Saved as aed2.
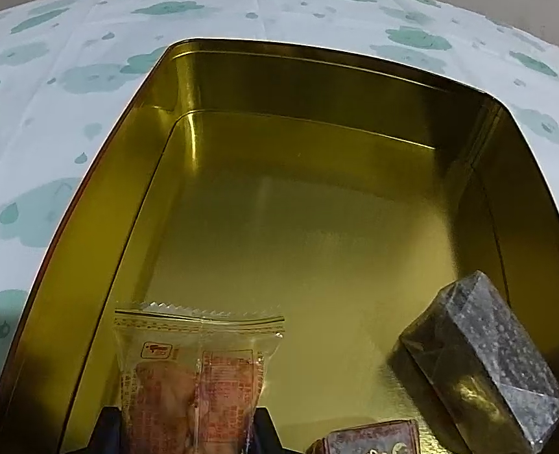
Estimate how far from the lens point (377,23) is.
35.7 cm, roughly.
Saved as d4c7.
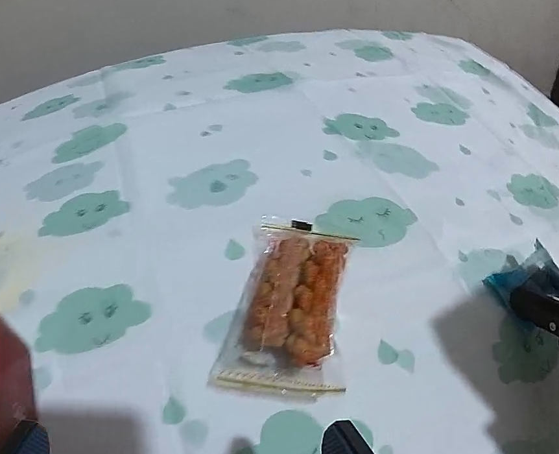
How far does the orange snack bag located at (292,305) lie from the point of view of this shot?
Approximately 18.9 cm.
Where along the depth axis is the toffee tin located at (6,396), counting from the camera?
That's 13.3 cm.
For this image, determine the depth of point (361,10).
Maybe 120.3 cm.
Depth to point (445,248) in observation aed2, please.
It's 18.2 cm away.
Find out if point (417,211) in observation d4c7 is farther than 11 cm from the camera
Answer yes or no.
yes
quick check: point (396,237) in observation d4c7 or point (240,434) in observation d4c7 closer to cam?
point (240,434) in observation d4c7
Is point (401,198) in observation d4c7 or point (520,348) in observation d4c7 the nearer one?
Point (520,348) in observation d4c7.
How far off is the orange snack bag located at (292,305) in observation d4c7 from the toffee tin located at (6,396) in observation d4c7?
The distance is about 14.1 cm.
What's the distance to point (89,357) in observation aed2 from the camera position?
About 12.5 cm from the camera.
